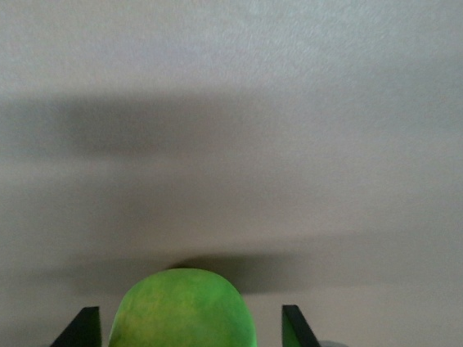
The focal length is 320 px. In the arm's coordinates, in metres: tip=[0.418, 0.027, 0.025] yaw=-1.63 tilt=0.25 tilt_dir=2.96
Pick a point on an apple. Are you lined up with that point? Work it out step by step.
Apple: pixel (182, 331)
Going straight down, the gripper lands at: (191, 312)
Gap right in the image ≈ -0.001 m
Gap up in the image ≈ 0.014 m (as if seen from straight overhead; perspective puts the point's pixel below the landing spot)
Image right, in the arm's axes = (cos(yaw), sin(yaw)) = (cos(-1.63), sin(-1.63)) = (-0.059, -0.998)
Image up, in the arm's axes = (-sin(yaw), cos(yaw)) = (0.998, -0.059)
Move = gap right × image right + gap up × image up = -0.001 × (-0.059, -0.998) + 0.014 × (0.998, -0.059) = (0.014, 0.000) m
New position = tip + move = (0.418, 0.027) + (0.014, 0.000) = (0.432, 0.027) m
Length of the move = √(0.014² + 0.000²) = 0.014 m
Lined up (within 0.02 m)? 0.014 < 0.02, so yes
